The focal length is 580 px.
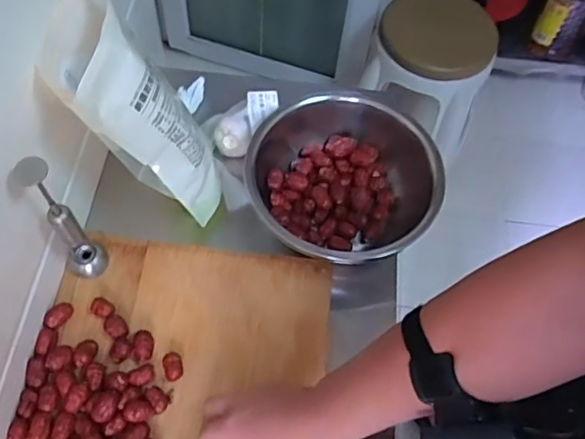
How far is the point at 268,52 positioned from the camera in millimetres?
1847

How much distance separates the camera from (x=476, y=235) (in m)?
1.573

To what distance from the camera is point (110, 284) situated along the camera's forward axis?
2.218 feet

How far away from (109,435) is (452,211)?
1.211 meters

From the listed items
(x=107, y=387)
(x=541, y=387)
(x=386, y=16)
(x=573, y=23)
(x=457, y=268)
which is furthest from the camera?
(x=573, y=23)

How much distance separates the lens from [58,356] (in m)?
0.609

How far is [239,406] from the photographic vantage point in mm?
537

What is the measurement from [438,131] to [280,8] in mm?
603

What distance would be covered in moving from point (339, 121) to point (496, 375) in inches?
17.81

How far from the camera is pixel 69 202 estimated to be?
684 mm

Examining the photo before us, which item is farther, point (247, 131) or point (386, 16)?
point (386, 16)

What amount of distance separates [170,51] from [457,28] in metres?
0.983

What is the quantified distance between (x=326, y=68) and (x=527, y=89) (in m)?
0.660

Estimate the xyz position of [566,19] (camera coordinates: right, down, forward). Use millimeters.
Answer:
(808, -591, 1753)

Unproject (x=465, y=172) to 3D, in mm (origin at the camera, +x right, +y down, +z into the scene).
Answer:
(523, -141, 1780)

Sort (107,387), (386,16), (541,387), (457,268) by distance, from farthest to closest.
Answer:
(457,268)
(386,16)
(107,387)
(541,387)

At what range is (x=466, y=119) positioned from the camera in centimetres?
148.3

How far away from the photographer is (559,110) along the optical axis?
192.7cm

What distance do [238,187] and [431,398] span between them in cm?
42.0

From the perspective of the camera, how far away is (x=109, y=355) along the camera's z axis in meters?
0.622

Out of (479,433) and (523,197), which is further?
(523,197)

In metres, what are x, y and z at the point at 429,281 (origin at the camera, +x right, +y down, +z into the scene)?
(0.354, 0.160, 1.525)

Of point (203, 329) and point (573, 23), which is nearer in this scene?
point (203, 329)
